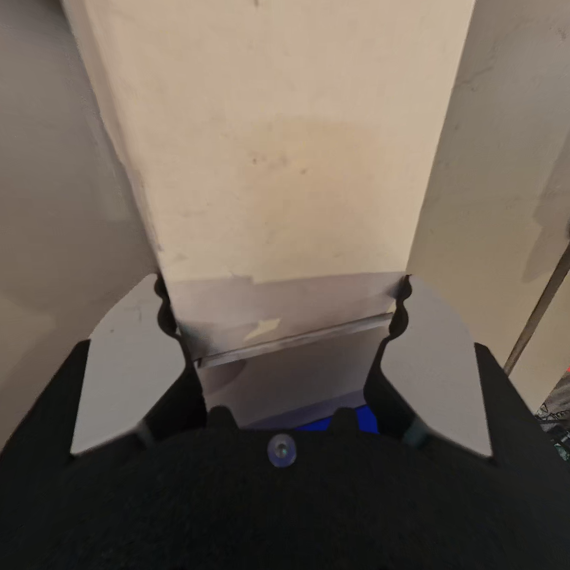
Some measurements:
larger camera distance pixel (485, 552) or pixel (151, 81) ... pixel (151, 81)
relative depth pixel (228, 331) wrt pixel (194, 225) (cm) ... 2
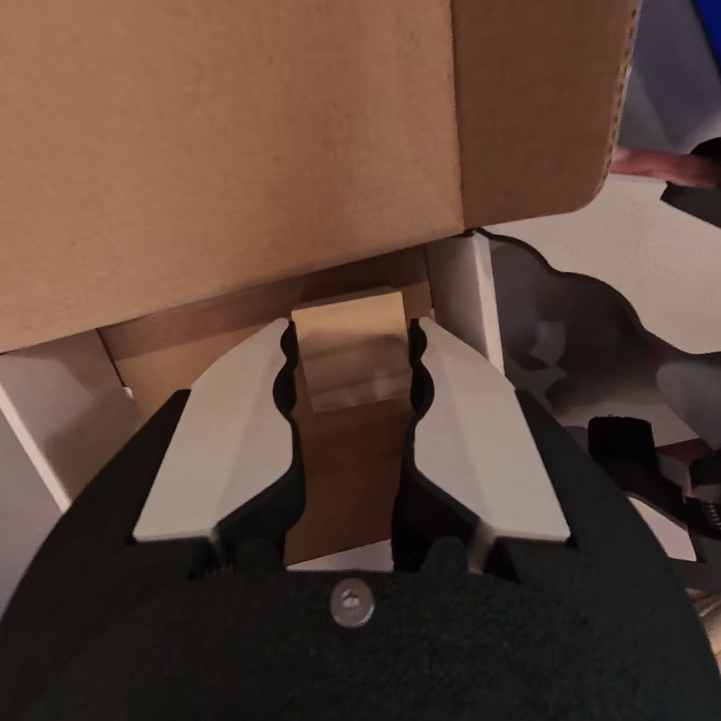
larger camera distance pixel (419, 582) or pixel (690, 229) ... pixel (690, 229)
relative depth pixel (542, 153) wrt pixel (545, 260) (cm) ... -3
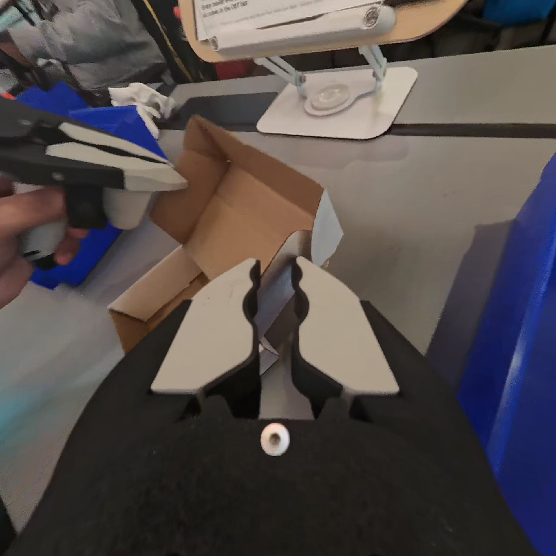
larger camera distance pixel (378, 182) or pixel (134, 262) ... pixel (134, 262)
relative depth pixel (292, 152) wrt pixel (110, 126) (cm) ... -6
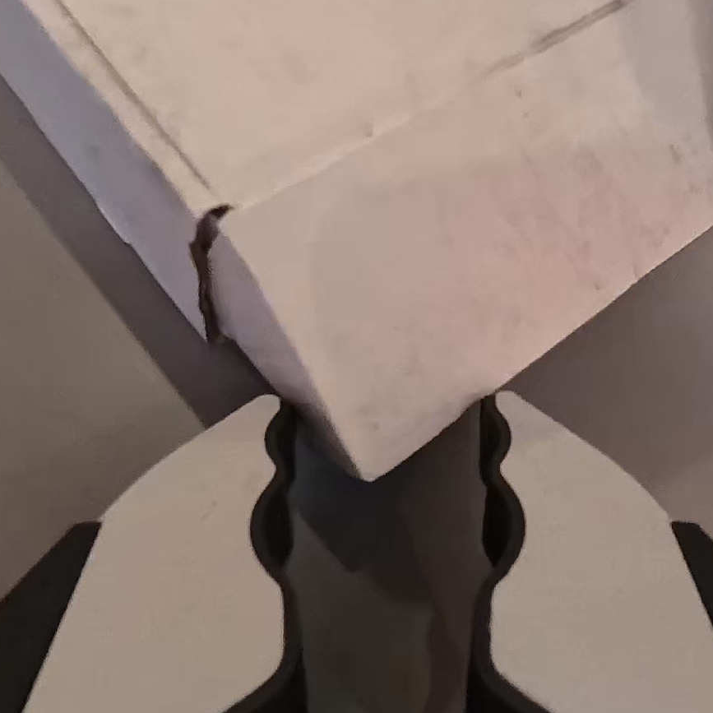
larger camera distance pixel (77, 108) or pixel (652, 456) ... pixel (652, 456)
